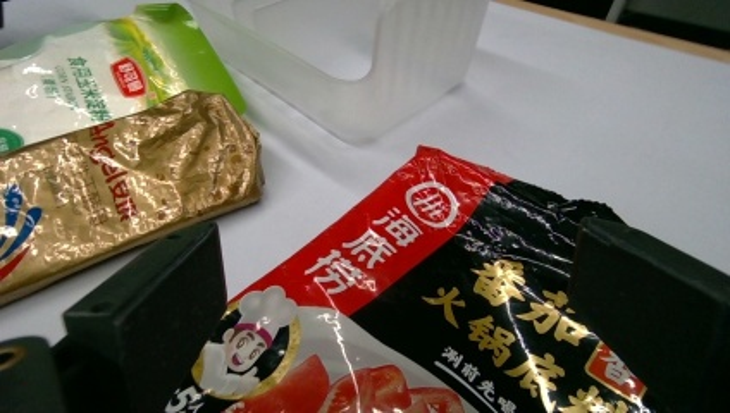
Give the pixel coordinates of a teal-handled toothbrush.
Not in view.
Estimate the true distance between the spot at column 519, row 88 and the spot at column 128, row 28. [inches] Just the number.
12.4
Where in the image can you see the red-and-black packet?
column 414, row 327
